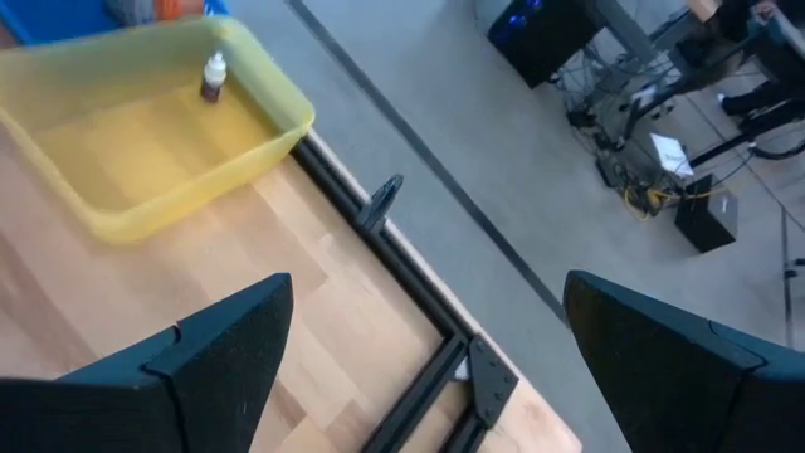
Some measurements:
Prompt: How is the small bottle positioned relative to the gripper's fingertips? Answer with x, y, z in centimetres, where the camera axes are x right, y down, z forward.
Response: -16.6, -15.5, 23.9

